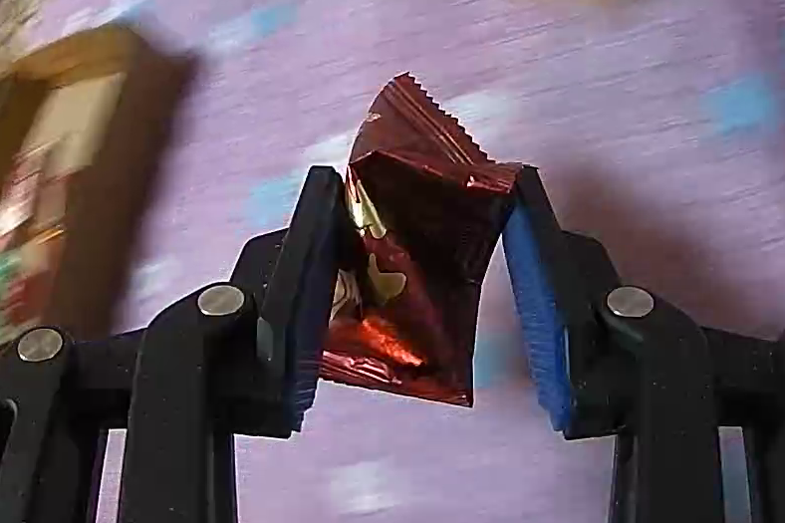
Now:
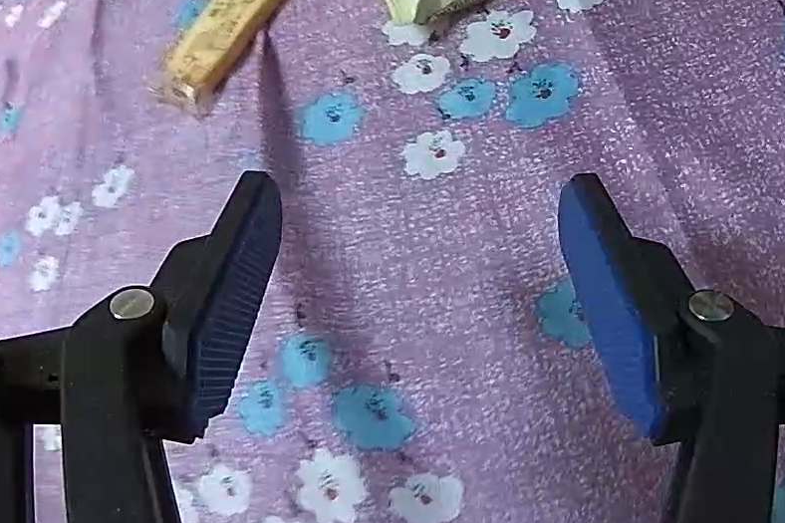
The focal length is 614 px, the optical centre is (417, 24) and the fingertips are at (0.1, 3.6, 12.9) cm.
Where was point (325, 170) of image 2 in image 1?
out of view
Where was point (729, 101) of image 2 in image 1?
out of view
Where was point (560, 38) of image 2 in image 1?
out of view
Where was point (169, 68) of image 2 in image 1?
out of view
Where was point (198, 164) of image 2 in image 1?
[641, 96]
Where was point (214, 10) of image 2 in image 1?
out of view
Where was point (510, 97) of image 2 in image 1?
out of view
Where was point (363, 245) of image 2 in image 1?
out of view
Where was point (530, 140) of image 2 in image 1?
out of view
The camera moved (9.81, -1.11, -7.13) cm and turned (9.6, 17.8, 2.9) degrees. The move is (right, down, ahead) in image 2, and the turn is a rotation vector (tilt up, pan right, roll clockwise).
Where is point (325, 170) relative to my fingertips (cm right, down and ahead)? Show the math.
In image 1: out of view, so can't triangulate
Estimated depth ≈ 21.2 cm
Right of the camera ≈ -3.3 cm
Down from the camera ≈ 5.2 cm
From the fingertips = (right, down, depth) − fingertips = (-3.3, 5.2, 21.2) − (0.1, 3.6, 12.9) = (-3.4, 1.6, 8.3) cm
If I closed now, would that point be between the fingertips? no
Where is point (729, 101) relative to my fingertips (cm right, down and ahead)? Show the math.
In image 1: out of view, so can't triangulate
Estimated depth ≈ 17.2 cm
Right of the camera ≈ 9.7 cm
Down from the camera ≈ 2.4 cm
From the fingertips = (right, down, depth) − fingertips = (9.7, 2.4, 17.2) − (0.1, 3.6, 12.9) = (9.6, -1.2, 4.3) cm
If I closed now, would that point be between the fingertips? no
